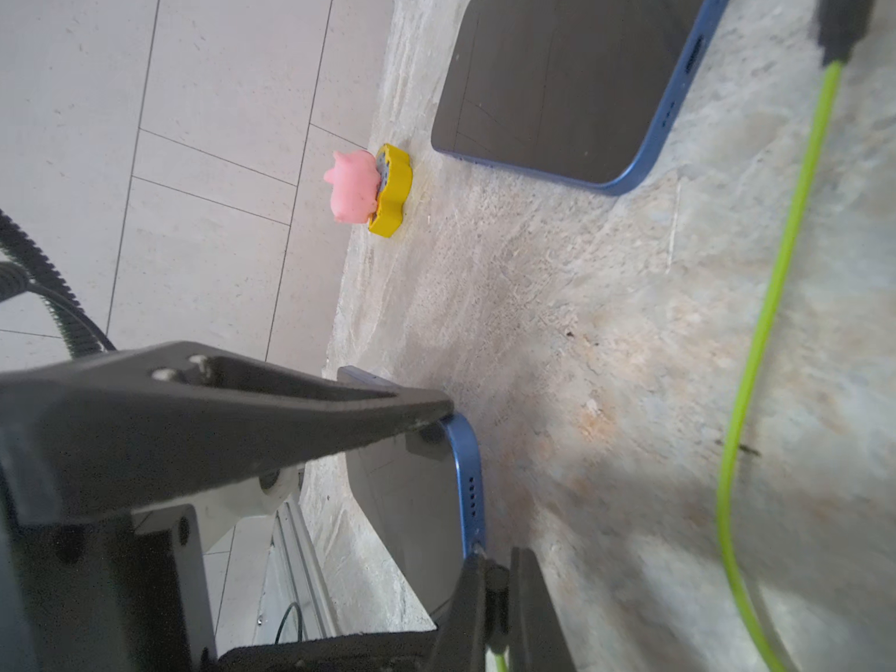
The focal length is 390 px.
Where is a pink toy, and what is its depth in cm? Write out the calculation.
Location: (354, 176)
Edges: (333, 188), (379, 185)
Span in the image = √((379 - 333)² + (188 - 185)²) = 46 px
Physical span ≈ 2.9 cm
Distance from the camera = focal length × physical span / span in the image = 390 × 2.9 / 46 = 24.6 cm
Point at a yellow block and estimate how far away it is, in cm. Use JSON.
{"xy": [385, 220], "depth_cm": 26.5}
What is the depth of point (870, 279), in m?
0.071
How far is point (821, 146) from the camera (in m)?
0.080
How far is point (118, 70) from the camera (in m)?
0.319
